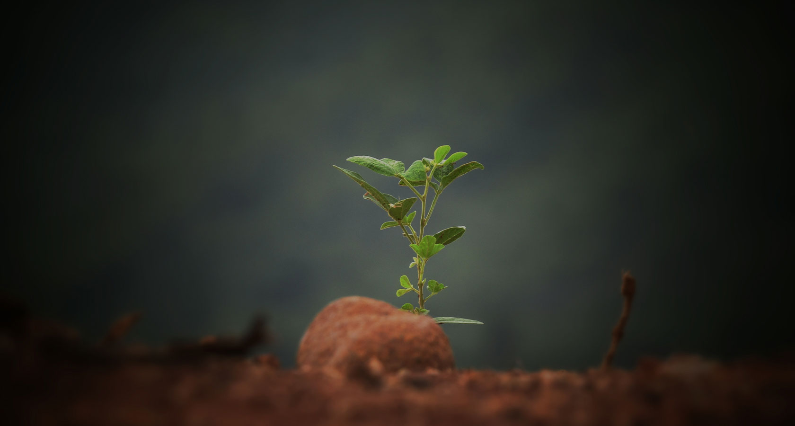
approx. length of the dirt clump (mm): 53
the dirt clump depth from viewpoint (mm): 175
